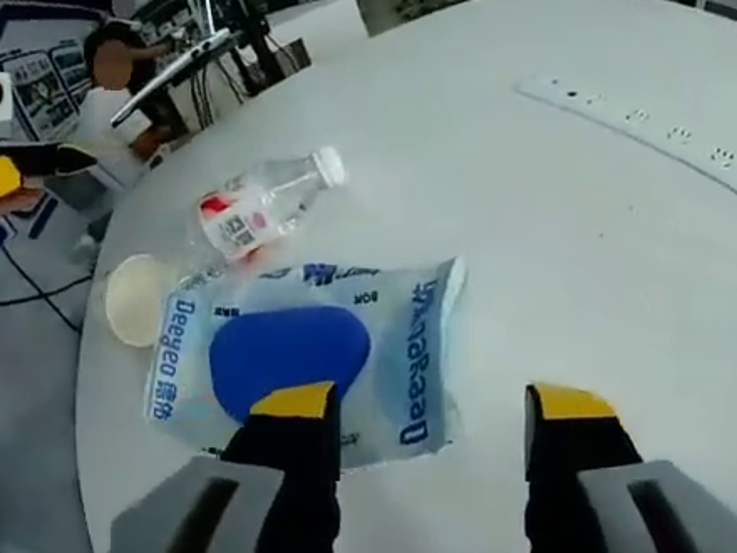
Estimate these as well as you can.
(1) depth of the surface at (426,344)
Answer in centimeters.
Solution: The depth is 15.1 centimeters.
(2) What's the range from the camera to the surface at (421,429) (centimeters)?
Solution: About 12.9 centimeters.
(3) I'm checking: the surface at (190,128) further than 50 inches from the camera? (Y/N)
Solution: Y
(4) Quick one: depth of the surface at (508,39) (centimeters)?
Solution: 39.0 centimeters, roughly.
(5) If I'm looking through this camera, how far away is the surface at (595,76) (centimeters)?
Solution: Depth: 26.6 centimeters.
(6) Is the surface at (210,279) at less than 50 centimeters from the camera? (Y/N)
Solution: Y
